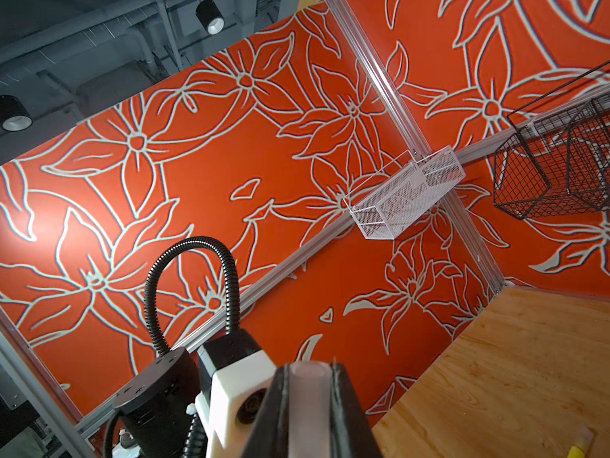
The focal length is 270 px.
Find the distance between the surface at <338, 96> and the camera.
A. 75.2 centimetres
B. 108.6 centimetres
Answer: A. 75.2 centimetres
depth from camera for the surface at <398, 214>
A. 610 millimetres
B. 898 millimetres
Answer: A. 610 millimetres
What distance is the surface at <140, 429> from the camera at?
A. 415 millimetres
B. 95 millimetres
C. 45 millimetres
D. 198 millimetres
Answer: D. 198 millimetres
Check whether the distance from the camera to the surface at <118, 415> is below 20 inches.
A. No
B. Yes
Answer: B. Yes
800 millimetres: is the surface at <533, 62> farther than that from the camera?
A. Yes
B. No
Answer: B. No
